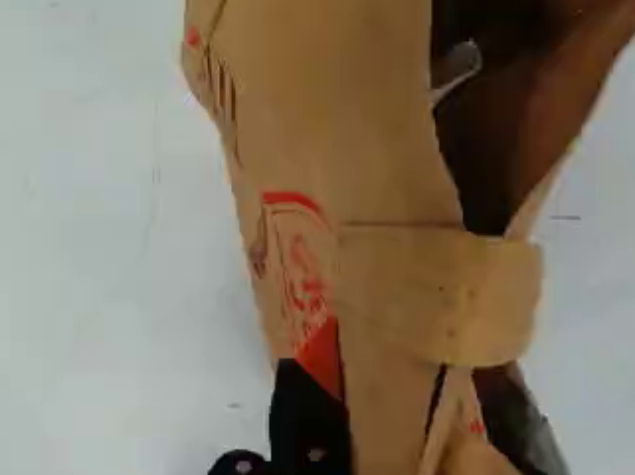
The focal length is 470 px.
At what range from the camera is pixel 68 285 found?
0.535m

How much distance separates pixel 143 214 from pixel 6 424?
333 millimetres

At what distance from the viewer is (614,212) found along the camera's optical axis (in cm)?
47.6

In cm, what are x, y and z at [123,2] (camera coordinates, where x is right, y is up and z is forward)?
(-17.8, 21.6, 45.8)

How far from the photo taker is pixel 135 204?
0.506 m

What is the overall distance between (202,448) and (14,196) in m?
0.356

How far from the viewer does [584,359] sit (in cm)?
51.9

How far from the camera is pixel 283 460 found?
0.126m

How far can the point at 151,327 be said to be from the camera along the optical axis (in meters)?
0.541

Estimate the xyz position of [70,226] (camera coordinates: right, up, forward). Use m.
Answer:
(-0.261, 0.010, 0.517)

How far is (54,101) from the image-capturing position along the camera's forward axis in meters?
0.485

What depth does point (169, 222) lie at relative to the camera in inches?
20.05

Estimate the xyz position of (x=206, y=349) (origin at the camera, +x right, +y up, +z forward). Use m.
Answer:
(-0.127, -0.130, 0.544)

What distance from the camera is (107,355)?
55.3 cm

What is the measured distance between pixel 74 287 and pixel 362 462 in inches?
19.73

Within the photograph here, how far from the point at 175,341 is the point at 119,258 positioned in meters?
0.111
